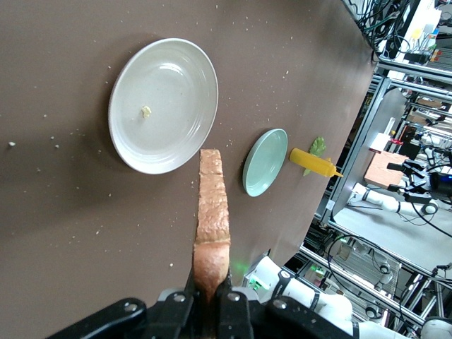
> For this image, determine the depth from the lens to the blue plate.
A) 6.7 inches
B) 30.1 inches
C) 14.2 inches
B
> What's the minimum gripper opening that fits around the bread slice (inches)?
0.6 inches
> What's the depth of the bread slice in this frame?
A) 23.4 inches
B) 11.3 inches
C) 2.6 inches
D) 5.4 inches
D
